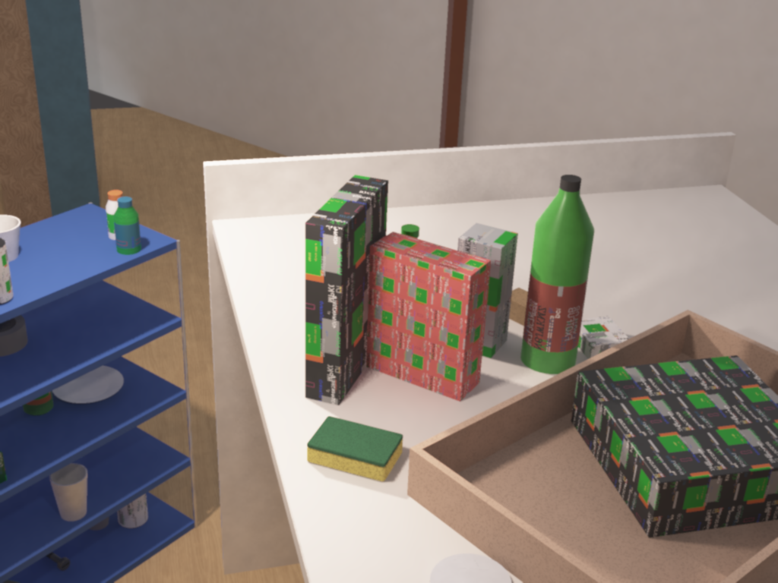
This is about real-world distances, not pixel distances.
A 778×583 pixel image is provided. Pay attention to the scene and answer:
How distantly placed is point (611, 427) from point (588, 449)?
91 mm

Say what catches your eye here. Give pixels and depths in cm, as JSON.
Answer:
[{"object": "box", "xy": [684, 441], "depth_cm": 134.9}]

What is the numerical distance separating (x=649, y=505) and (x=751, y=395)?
0.258 m

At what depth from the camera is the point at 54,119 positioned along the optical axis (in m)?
3.978

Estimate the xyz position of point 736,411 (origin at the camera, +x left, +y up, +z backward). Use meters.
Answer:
(-0.466, -0.161, -1.414)

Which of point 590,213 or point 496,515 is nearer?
point 496,515

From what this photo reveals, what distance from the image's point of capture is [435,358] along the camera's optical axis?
61.54 inches

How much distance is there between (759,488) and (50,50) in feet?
10.690

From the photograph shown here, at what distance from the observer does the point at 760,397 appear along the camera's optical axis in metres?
1.447

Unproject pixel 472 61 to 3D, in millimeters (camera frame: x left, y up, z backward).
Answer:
(-333, 914, -4181)

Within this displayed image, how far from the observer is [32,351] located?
2258mm

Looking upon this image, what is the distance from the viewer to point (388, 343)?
1.601 metres

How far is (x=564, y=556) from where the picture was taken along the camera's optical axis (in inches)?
46.19

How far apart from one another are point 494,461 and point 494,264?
1.054 feet

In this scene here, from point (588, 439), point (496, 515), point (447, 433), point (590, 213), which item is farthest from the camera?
point (590, 213)

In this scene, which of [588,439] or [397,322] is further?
[397,322]

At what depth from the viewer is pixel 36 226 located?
2349mm

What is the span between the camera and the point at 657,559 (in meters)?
1.281
